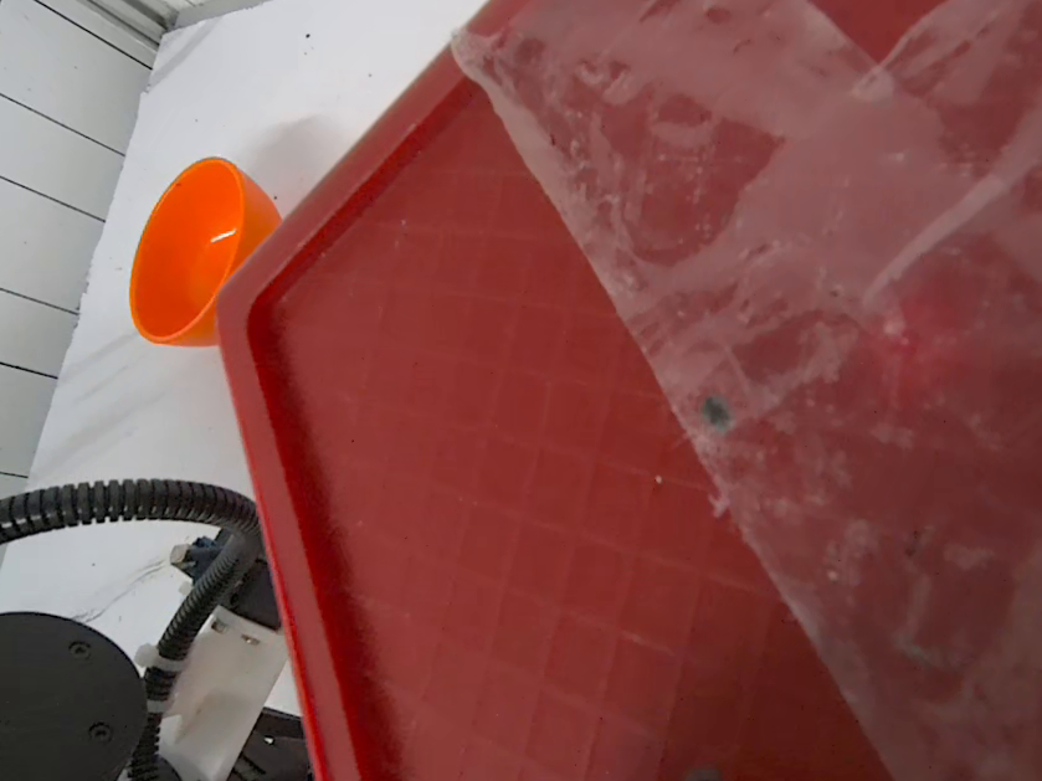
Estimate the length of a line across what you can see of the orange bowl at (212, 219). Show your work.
Actual size ~ 11.0 cm
Edge pixels: (150, 339), (240, 172)
Apparent size = sqrt((240 - 150)**2 + (339 - 172)**2) = 190 px
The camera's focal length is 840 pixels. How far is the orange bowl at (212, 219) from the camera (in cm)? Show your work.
Depth = focal length * actual size / apparent size = 840 * 11.0 / 190 = 48.6 cm
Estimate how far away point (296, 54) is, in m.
0.604
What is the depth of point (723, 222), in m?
0.119
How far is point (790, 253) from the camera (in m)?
0.113
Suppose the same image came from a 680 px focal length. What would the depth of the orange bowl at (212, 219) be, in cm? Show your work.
Depth = focal length * actual size / apparent size = 680 * 11.0 / 190 = 39.4 cm
